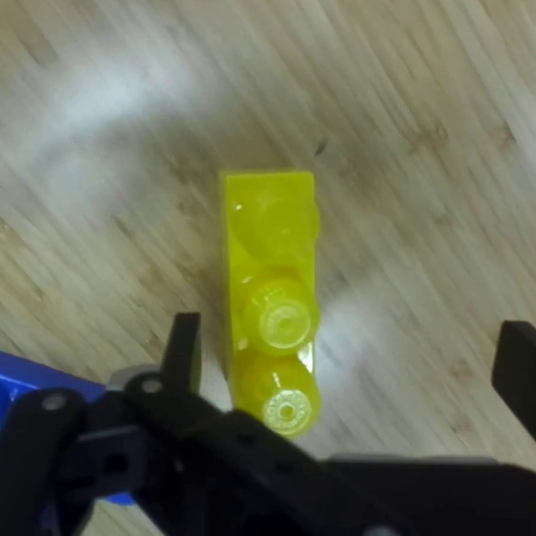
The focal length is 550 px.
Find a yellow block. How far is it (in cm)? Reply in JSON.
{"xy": [269, 198], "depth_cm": 17.2}
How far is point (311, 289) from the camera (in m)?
0.189
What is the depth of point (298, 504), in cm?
7.5
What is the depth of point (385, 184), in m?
0.227
